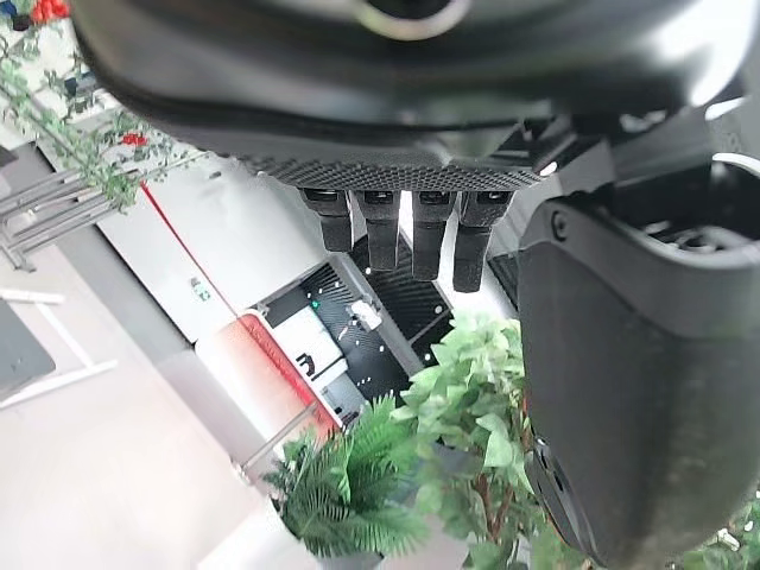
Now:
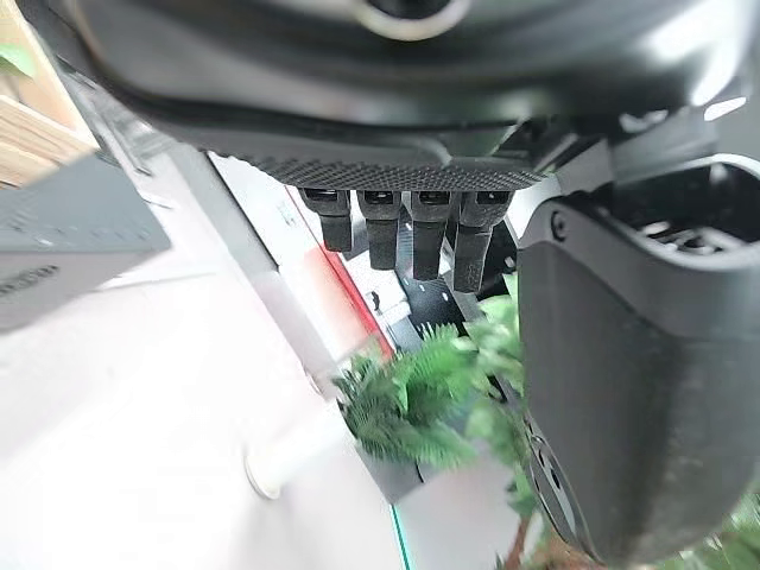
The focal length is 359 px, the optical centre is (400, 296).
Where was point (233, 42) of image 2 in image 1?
on the gripper
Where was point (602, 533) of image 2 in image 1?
on the gripper
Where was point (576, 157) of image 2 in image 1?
on the gripper
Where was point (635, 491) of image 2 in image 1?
on the gripper
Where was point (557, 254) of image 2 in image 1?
on the gripper
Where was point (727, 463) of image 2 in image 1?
on the gripper
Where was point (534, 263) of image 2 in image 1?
on the gripper
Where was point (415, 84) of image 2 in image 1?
on the gripper
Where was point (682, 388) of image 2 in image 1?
on the gripper
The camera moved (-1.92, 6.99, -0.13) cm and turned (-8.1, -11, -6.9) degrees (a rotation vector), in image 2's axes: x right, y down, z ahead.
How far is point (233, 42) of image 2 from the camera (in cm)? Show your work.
Same point in image 1: it moves with the camera, so can't triangulate
Depth ≈ 4.8 cm
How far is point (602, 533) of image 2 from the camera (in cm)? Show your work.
Same point in image 1: it moves with the camera, so can't triangulate
Depth ≈ 8.5 cm
